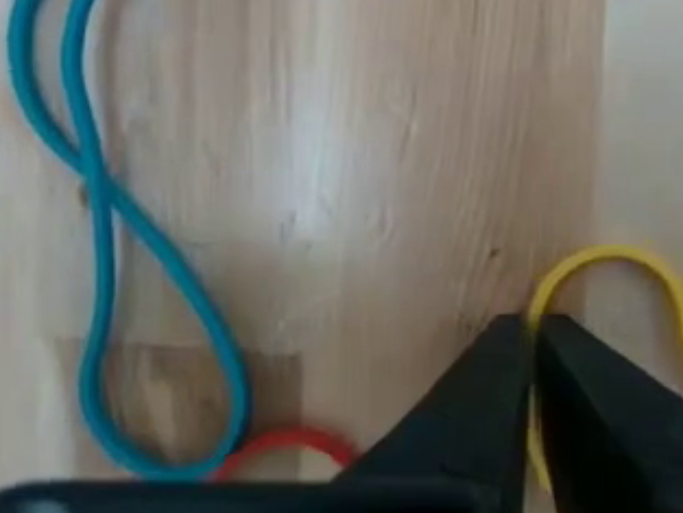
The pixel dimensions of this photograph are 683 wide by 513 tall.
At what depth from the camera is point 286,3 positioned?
10.9cm

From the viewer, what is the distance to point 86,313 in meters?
0.12

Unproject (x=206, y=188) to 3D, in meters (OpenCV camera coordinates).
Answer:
(-0.020, -0.011, 0.116)

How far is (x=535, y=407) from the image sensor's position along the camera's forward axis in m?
0.10

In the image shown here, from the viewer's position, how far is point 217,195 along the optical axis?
0.12 meters

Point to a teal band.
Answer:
(99, 199)

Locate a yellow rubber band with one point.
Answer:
(649, 297)

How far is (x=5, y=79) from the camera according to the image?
0.12 meters

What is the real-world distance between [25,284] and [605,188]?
0.306 feet

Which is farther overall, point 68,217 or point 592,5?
point 68,217

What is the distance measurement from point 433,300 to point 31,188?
6.6 centimetres

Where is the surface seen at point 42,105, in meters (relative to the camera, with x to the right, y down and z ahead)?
(-0.045, -0.024, 0.119)

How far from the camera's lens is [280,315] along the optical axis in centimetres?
11.5

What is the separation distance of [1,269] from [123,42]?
4.1 cm

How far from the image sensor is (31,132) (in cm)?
12.1

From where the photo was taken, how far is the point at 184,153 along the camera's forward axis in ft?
0.38
